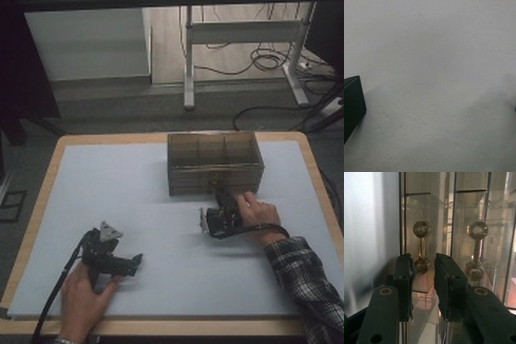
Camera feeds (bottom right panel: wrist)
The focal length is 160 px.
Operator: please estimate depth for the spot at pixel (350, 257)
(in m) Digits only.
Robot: 0.064
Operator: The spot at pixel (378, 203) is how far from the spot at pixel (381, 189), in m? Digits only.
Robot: 0.009
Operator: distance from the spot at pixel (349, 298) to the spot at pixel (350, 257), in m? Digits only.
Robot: 0.018
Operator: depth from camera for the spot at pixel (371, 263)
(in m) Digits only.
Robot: 0.080
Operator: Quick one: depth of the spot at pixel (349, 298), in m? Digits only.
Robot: 0.063
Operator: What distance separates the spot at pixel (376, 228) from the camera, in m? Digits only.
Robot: 0.082
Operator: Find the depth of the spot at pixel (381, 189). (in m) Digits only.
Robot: 0.083
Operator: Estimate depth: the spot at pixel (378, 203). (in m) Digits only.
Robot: 0.081
